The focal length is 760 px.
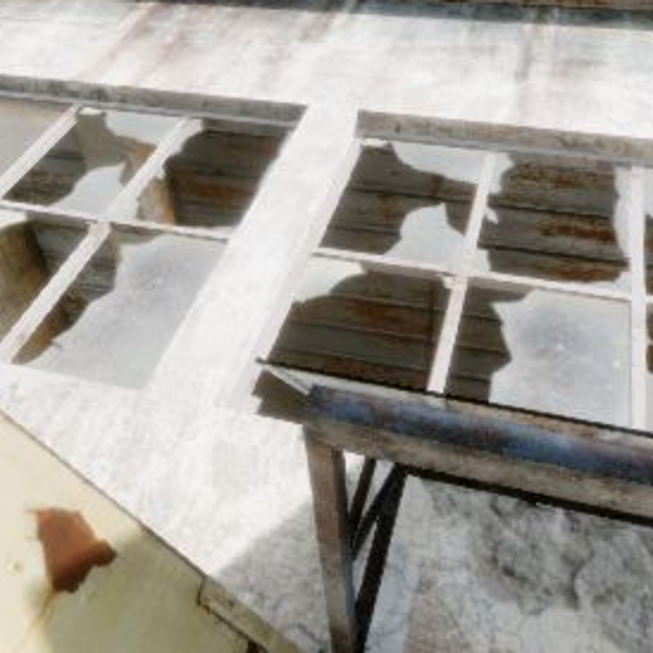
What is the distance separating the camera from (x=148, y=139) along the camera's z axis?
6.67m

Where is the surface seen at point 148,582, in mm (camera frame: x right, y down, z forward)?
(-428, 609, 1890)

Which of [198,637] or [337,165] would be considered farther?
[337,165]

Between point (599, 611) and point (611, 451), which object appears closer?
point (611, 451)

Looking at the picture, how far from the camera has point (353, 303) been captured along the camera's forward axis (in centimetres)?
956

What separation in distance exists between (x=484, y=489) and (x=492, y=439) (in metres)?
1.70

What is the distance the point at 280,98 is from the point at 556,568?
3742 mm

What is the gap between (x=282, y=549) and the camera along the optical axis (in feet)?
9.87

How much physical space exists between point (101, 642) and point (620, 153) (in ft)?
14.3

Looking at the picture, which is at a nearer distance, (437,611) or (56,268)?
(437,611)

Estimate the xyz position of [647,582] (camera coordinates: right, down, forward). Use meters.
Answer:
(1.16, 0.92, 2.84)

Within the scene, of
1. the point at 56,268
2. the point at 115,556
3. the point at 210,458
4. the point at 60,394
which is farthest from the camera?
the point at 56,268

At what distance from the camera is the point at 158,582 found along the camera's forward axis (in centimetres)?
191

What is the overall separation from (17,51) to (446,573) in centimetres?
546

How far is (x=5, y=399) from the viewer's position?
3605 millimetres

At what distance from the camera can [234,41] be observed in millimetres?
6056

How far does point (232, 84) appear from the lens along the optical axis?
5563mm

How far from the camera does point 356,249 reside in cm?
888

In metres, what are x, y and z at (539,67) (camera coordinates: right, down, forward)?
(1.57, -1.91, 5.47)

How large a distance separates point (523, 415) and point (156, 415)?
2400 mm

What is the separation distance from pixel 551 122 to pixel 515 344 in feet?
15.4

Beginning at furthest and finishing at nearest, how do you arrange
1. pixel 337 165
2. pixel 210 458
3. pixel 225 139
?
pixel 225 139, pixel 337 165, pixel 210 458

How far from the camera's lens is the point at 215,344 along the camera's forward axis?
3766 millimetres
